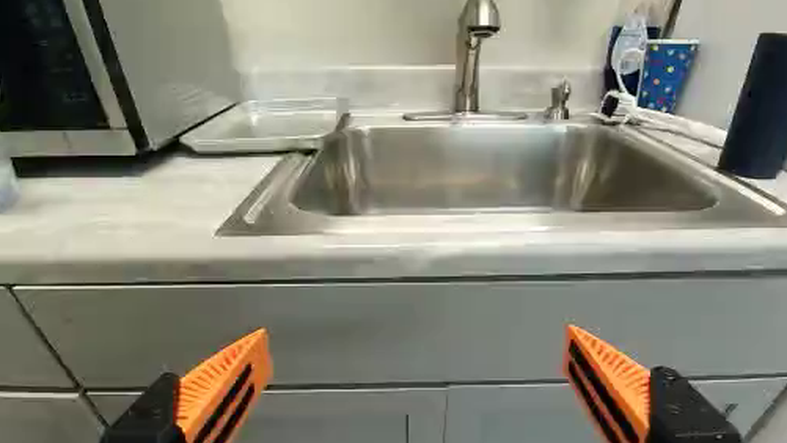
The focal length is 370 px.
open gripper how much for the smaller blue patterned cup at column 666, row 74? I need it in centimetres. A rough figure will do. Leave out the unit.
8
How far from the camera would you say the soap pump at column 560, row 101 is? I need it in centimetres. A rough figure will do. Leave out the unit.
77
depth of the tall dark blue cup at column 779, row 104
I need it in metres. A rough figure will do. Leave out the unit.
0.44
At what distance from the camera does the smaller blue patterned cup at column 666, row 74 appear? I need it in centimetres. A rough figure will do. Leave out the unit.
69
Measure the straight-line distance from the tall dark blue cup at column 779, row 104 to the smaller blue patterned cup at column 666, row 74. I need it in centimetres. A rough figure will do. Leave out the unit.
29
